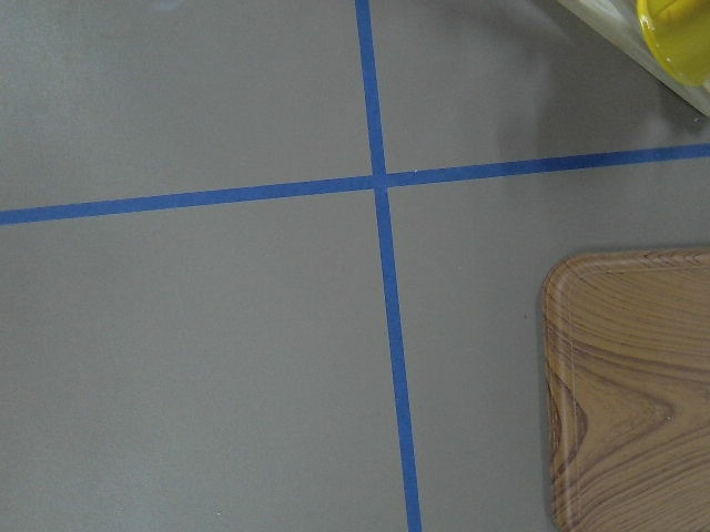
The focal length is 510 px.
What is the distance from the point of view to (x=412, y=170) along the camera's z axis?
0.38 metres

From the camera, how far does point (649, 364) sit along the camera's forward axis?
366 millimetres

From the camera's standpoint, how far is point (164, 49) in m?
0.37

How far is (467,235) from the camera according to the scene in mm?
378

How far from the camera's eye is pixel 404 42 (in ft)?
1.24

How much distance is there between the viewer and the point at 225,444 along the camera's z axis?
0.38 meters

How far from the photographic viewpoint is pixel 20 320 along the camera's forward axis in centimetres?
37.4

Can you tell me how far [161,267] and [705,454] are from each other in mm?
415

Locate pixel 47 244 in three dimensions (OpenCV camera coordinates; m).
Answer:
(-0.224, -0.017, 0.374)

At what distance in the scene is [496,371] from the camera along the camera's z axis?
0.38m

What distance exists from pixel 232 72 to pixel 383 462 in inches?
12.06

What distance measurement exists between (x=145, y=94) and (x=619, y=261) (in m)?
0.36

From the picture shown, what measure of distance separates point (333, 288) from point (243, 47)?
188mm

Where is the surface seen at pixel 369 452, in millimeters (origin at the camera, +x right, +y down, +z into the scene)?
(11, 136, 379)

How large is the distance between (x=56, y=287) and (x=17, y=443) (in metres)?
0.12

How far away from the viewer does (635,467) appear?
366 mm

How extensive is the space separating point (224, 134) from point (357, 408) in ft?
0.73

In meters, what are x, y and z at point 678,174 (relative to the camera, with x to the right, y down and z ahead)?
(0.240, -0.070, 0.381)
